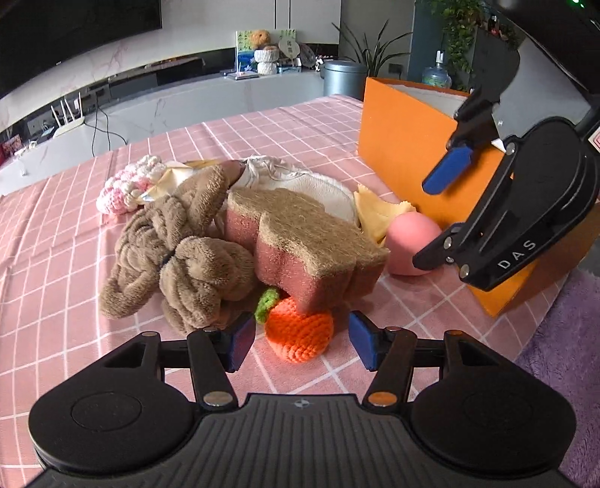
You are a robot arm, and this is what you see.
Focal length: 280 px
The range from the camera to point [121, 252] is 16.9 cm.
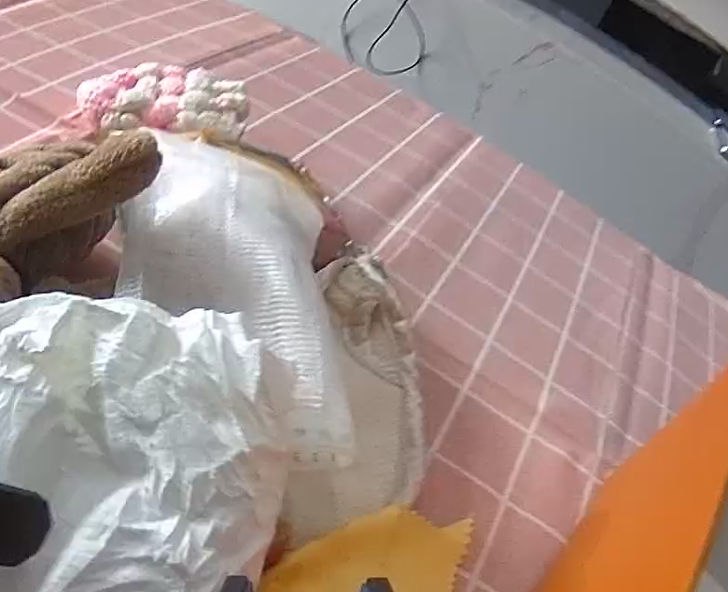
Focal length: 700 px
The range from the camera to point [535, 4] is 153.5 cm.
